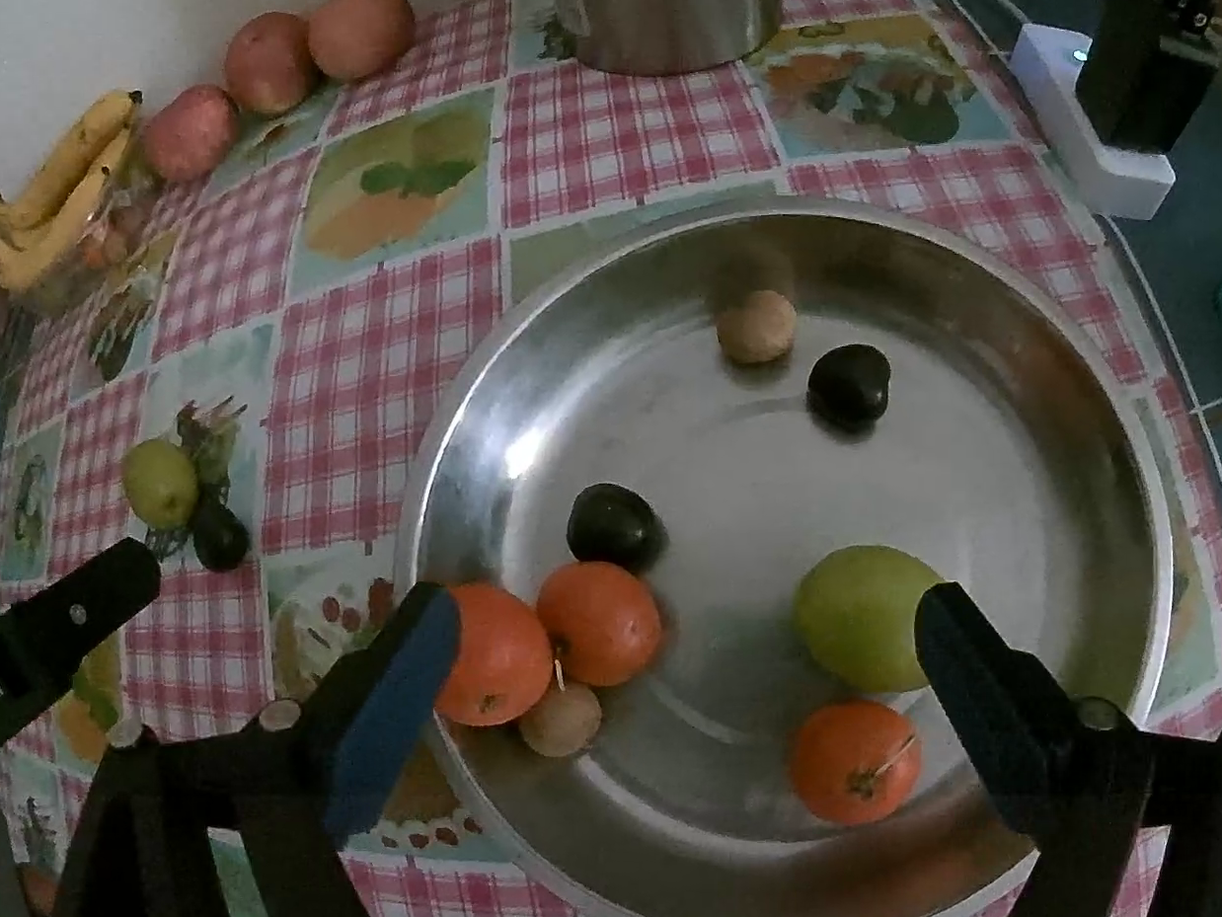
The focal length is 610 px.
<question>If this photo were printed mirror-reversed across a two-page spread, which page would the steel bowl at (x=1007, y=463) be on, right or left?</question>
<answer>Left.</answer>
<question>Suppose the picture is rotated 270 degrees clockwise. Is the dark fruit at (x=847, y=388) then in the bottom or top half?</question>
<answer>Top.</answer>
